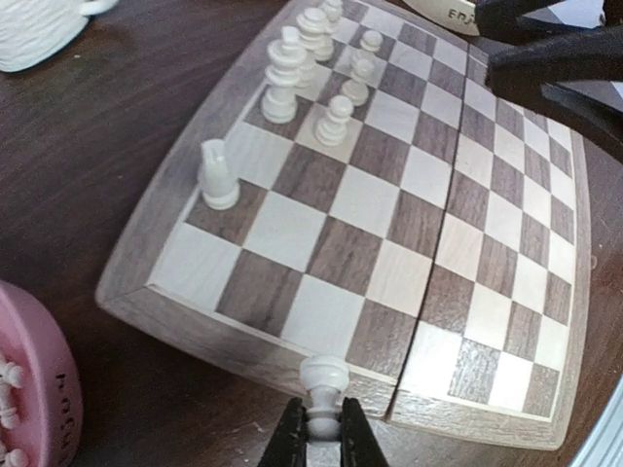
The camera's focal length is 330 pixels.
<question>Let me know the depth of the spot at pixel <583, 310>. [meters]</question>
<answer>0.179 m or so.</answer>
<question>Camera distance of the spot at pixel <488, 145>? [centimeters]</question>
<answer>Around 19.3 cm.</answer>
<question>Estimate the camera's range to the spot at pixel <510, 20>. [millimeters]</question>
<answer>Roughly 83 mm.</answer>
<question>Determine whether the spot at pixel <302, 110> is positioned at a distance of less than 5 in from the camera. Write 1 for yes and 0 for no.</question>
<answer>0</answer>
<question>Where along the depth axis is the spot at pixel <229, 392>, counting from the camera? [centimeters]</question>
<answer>The camera is 14.6 cm from the spot at pixel <229, 392>.</answer>
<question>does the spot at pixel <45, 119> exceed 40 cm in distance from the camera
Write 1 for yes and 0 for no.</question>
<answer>0</answer>
